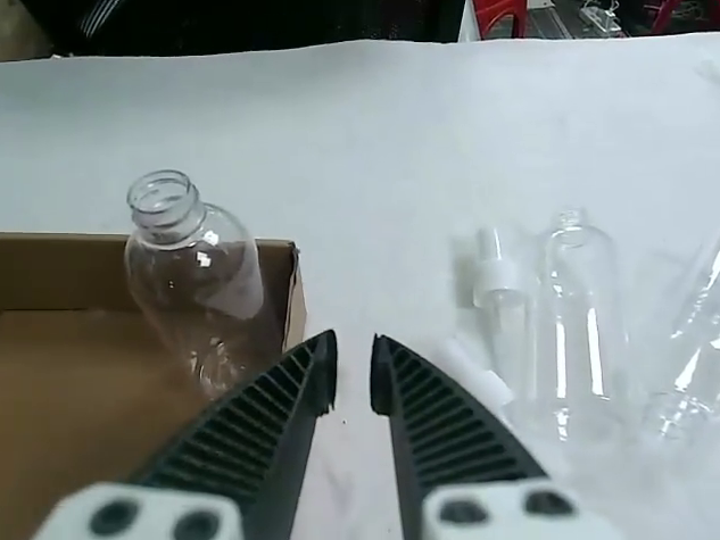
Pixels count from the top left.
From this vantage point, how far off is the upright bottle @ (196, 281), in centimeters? Close to 15.0 centimeters.
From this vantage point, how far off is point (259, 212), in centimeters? Close to 29.6 centimeters.
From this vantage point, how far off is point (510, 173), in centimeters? Close to 31.2 centimeters.
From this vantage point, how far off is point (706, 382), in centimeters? Close to 22.6 centimeters.
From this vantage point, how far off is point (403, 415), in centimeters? Close to 10.4 centimeters.
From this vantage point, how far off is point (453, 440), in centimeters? Close to 9.5 centimeters.
